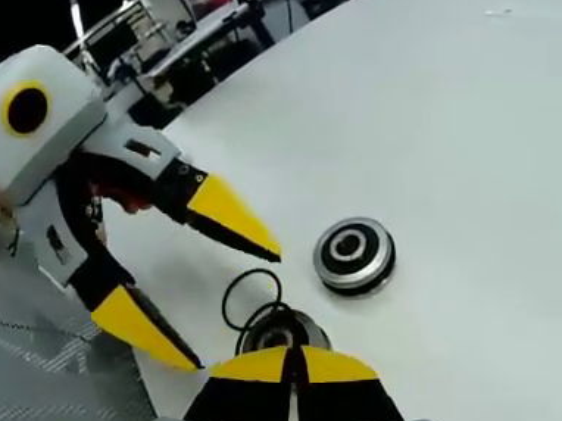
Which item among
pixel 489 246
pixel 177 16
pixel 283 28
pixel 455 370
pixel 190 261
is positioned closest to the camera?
pixel 455 370

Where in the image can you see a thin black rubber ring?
[247, 290]

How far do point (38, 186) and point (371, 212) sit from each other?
7.58 inches

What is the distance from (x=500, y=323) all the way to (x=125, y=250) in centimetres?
33.5

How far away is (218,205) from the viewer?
0.452 feet

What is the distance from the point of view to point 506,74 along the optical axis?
0.658 ft

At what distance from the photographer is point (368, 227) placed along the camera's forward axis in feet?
0.516

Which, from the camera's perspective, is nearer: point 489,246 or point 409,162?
point 489,246

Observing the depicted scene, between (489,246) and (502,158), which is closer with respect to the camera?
(489,246)

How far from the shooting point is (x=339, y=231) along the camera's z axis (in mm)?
165

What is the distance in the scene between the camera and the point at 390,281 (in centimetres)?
15.1

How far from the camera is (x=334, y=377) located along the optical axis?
0.084 meters

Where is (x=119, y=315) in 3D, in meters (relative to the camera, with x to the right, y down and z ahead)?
(-0.069, 0.046, 0.116)

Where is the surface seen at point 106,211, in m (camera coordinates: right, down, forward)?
(-0.266, 0.005, 0.422)

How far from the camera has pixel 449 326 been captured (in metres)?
0.121

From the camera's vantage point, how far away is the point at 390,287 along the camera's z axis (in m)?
0.149

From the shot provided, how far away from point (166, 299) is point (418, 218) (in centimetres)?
19.0

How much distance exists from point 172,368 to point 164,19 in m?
4.537
